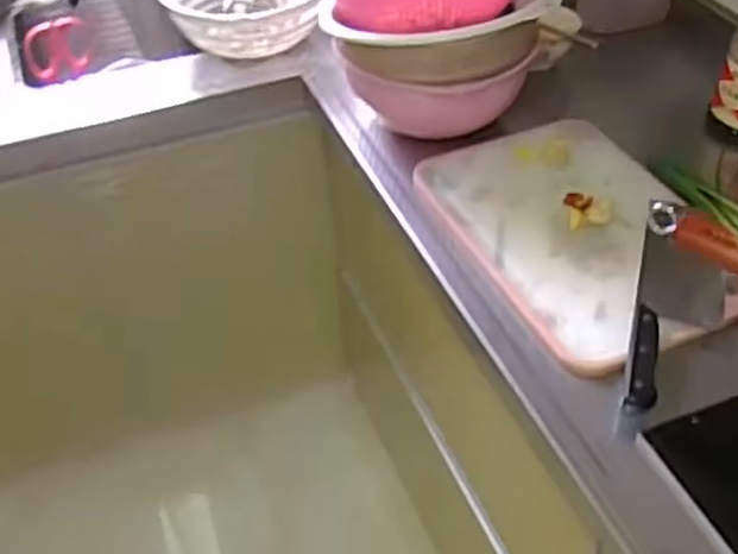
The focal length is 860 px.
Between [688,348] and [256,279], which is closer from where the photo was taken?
[688,348]

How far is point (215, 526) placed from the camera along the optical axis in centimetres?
157.3

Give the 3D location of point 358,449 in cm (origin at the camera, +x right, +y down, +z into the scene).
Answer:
(-1.8, 30.8, 153.0)

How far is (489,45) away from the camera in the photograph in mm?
934

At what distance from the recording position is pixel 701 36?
4.038ft

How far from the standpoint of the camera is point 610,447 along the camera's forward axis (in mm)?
726

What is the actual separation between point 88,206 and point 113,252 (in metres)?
0.098

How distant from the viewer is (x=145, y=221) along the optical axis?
155.0 cm

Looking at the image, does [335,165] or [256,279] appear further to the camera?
[256,279]

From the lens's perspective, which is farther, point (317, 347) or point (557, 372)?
point (317, 347)

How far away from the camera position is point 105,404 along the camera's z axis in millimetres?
1605

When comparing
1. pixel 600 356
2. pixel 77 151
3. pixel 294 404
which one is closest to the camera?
pixel 600 356

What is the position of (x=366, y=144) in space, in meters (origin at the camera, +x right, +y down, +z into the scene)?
(-0.002, -0.163, 1.055)

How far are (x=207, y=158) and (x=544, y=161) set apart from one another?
700 millimetres

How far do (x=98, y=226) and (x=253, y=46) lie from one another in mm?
519

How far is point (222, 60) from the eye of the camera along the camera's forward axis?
1231mm

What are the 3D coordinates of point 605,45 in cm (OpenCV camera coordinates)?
(36.1, -35.3, 129.6)

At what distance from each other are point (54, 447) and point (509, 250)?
3.529ft

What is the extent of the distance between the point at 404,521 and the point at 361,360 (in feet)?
0.941

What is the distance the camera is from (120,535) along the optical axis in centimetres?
157.9

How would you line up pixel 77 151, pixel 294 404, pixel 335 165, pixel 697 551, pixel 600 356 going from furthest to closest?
pixel 294 404 → pixel 77 151 → pixel 335 165 → pixel 600 356 → pixel 697 551

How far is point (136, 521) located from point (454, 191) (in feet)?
3.205

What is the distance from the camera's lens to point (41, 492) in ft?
5.185
